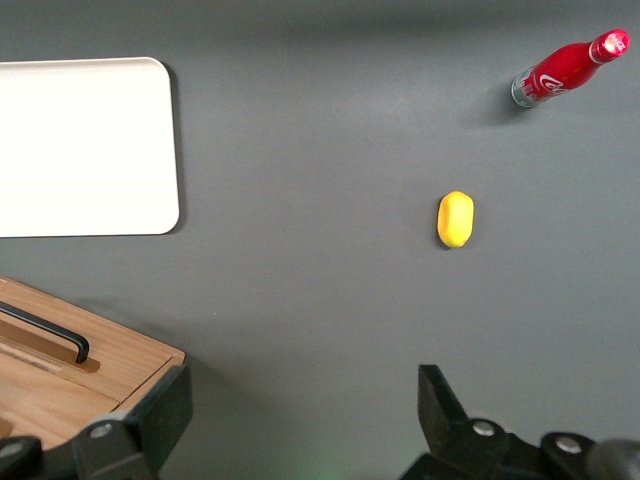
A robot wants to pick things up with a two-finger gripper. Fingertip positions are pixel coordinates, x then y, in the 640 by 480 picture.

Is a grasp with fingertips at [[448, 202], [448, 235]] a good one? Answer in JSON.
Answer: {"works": false, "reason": "too_narrow"}

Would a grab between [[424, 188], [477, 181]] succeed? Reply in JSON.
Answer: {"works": false, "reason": "misses"}

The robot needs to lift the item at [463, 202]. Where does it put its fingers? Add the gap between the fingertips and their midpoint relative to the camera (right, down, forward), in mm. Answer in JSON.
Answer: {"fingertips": [[423, 217], [480, 220]], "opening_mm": 86, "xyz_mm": [192, -32, 578]}

